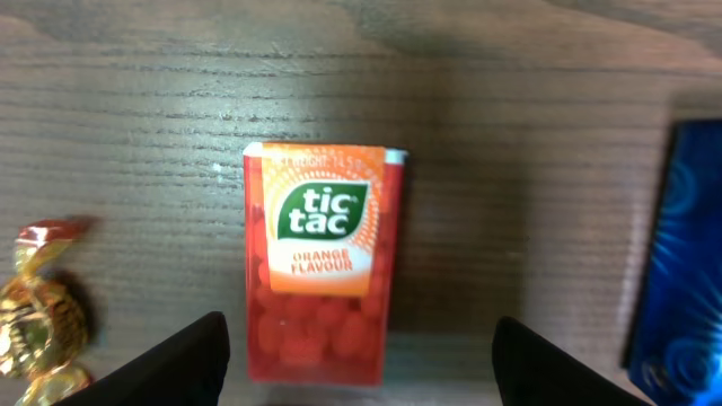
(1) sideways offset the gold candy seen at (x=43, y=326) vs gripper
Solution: left: 8.1 cm
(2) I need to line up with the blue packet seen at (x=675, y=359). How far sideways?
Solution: right: 8.2 cm
